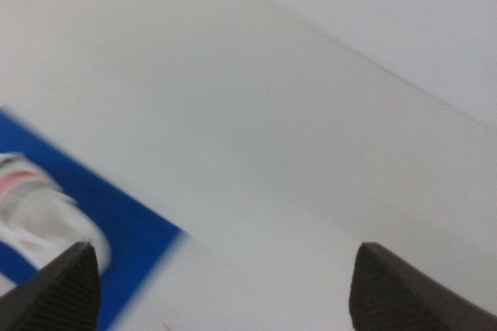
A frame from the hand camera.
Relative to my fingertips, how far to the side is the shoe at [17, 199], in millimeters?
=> left: 144 mm
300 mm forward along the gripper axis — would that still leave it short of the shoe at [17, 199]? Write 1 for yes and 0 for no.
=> 0
